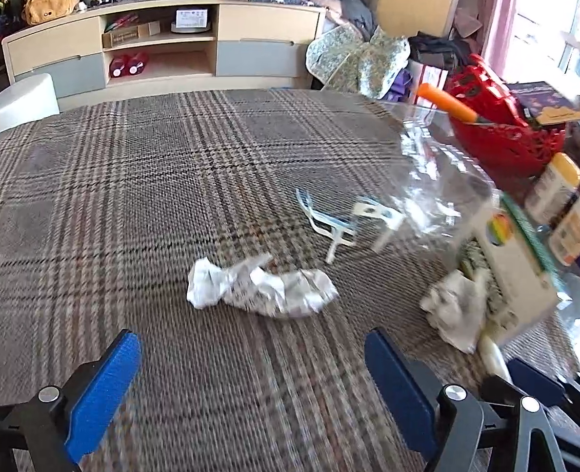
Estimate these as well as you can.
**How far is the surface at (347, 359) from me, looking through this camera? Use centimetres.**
around 15 centimetres

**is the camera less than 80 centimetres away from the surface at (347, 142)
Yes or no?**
yes

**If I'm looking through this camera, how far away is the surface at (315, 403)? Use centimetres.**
around 13 centimetres

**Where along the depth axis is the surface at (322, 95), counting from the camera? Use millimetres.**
around 396 millimetres

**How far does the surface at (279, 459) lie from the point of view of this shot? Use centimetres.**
around 11 centimetres

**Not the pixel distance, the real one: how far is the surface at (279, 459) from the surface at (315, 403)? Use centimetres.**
around 3 centimetres

